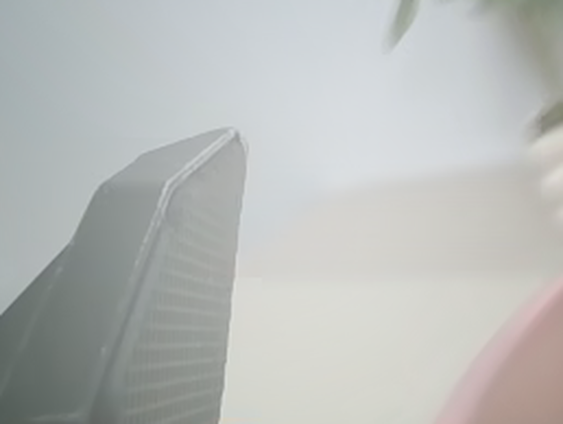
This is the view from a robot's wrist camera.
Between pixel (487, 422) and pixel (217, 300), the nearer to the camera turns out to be pixel (217, 300).
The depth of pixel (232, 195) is 3.8 in.
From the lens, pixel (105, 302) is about 2.7 in away.
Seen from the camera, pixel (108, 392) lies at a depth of 2.5 in.
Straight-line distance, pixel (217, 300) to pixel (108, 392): 1.0 in.
